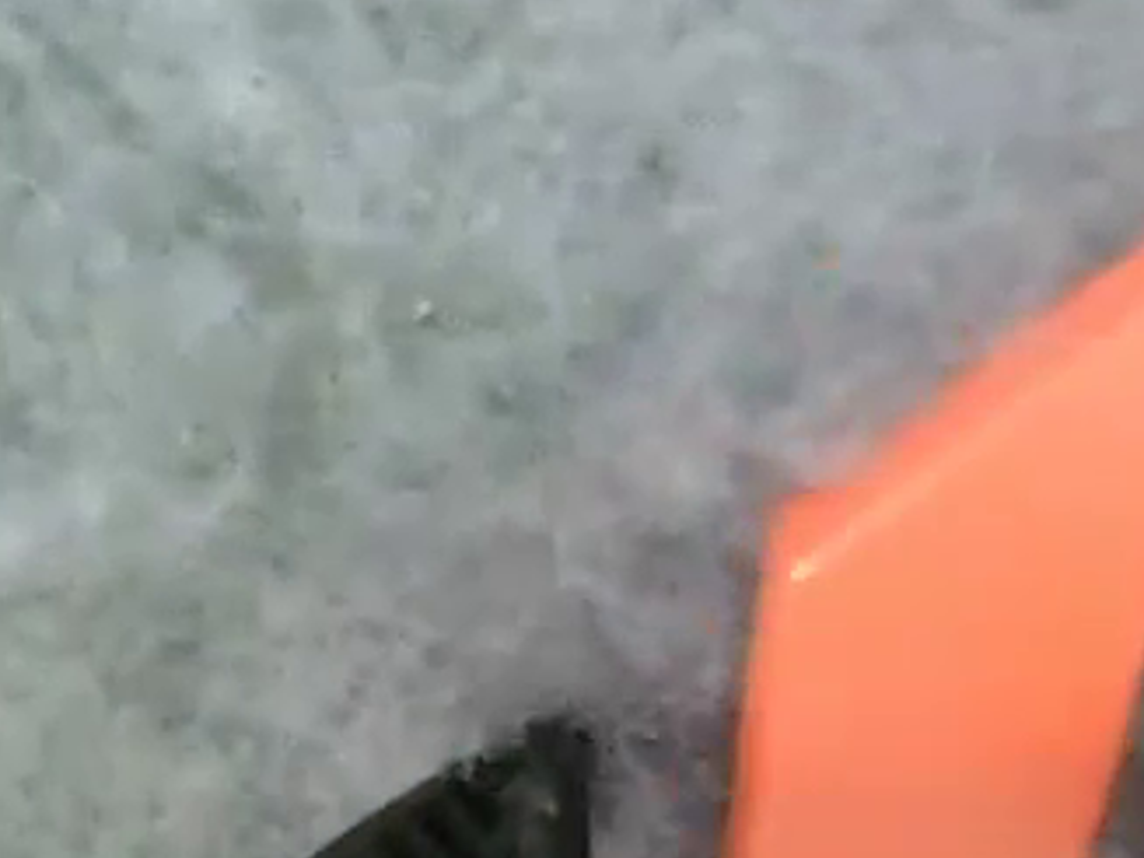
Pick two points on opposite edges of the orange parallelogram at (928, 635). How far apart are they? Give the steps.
Real size ≈ 2.8 cm
Edge pixels: (759, 584), (1138, 698)
Apparent size = √((1138 − 759)² + (698 − 584)²) = 396 px
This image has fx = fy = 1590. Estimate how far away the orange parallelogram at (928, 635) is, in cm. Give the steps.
Depth = focal length × real size / apparent size = 1590 × 2.8 / 396 = 11.2 cm
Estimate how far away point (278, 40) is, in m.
0.098
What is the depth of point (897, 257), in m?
0.103
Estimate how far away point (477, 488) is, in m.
0.111
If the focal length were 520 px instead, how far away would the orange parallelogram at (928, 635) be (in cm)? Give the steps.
Depth = focal length × real size / apparent size = 520 × 2.8 / 396 = 3.7 cm
